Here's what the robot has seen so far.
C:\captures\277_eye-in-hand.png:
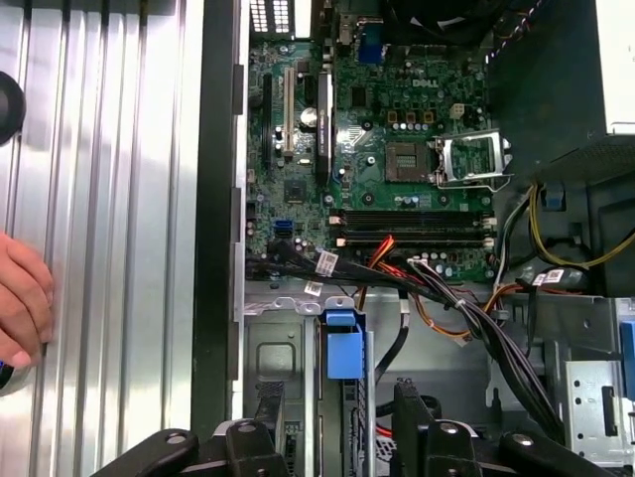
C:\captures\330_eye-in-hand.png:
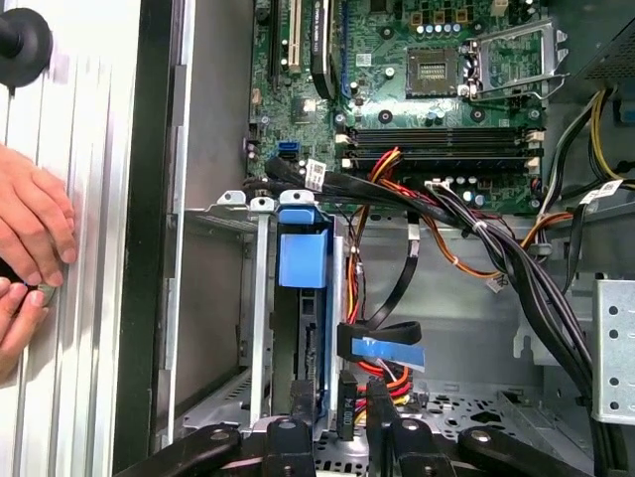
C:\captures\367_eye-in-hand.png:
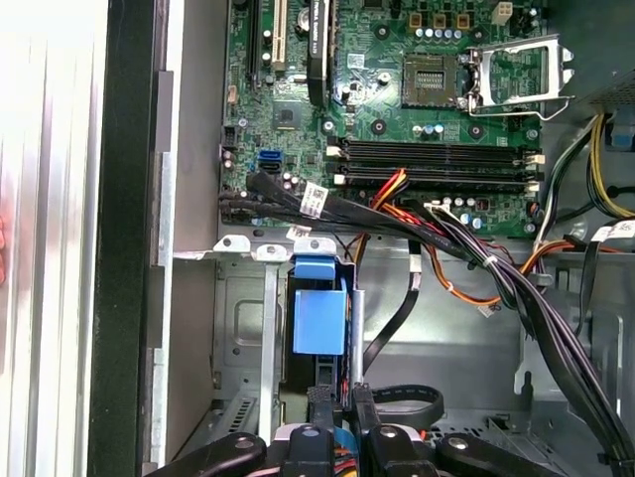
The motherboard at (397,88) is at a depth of 303 millimeters.
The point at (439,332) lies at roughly 318 millimeters from the camera.
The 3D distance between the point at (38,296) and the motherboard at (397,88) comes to 337 millimeters.
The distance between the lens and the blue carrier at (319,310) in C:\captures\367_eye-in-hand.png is 162 millimeters.
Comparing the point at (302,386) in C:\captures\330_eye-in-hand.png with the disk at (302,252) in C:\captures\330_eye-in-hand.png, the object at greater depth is the disk at (302,252) in C:\captures\330_eye-in-hand.png.
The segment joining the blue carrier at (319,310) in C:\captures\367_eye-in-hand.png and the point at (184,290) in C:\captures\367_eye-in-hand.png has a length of 108 millimeters.
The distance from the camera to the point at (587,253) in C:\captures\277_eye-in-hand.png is 393 millimeters.
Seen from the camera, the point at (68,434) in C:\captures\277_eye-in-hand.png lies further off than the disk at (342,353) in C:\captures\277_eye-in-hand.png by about 136 millimeters.
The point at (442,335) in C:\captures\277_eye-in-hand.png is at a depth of 392 millimeters.
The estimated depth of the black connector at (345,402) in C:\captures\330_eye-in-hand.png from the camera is 192 millimeters.
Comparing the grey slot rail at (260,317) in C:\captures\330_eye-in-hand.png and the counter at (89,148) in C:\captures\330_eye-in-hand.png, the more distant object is the counter.
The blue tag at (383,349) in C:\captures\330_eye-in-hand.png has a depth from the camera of 166 millimeters.
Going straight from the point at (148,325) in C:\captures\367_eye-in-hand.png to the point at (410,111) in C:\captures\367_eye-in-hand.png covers 244 millimeters.
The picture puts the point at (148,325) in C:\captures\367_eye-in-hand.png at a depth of 151 millimeters.
